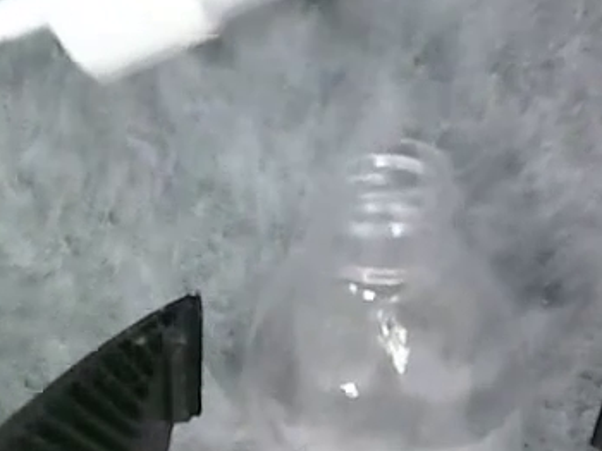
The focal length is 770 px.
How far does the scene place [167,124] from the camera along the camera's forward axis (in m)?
0.133

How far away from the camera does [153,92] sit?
0.427 feet

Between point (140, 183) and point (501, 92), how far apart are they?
0.064m

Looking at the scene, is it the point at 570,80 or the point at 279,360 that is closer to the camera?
the point at 570,80

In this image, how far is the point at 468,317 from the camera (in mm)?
145

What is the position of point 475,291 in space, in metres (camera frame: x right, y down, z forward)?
(0.032, 0.012, 0.142)

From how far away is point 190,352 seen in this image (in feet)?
0.396

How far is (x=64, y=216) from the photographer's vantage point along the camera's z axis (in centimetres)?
14.4

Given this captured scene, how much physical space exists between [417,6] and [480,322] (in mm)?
60

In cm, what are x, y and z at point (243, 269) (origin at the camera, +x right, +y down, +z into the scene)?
(-1.1, 0.8, 14.5)

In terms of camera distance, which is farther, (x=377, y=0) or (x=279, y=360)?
(x=279, y=360)

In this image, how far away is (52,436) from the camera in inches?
3.83

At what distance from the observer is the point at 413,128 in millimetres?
129

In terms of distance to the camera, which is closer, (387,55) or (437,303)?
(387,55)

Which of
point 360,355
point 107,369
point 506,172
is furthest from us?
point 360,355

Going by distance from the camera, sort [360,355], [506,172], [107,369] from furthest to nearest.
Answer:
[360,355] → [506,172] → [107,369]

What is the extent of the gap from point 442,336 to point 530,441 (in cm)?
3.0

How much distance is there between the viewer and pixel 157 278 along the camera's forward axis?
0.148 metres

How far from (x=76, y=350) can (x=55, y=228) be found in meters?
0.028

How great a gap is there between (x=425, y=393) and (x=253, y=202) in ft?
0.169

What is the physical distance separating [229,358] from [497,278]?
0.054m

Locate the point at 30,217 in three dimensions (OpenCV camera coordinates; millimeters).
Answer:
(-51, -1, 145)

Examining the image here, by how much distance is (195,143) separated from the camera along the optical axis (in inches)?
5.27
